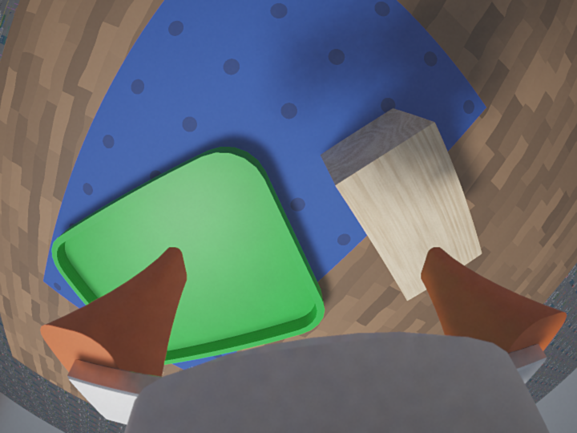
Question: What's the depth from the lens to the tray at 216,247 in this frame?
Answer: Roughly 0.22 m.

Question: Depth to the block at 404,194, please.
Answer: The camera is 0.14 m from the block at 404,194.

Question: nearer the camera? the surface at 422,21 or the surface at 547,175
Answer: The surface at 422,21, it seems.

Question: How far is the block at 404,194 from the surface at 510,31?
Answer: I get 0.17 m.

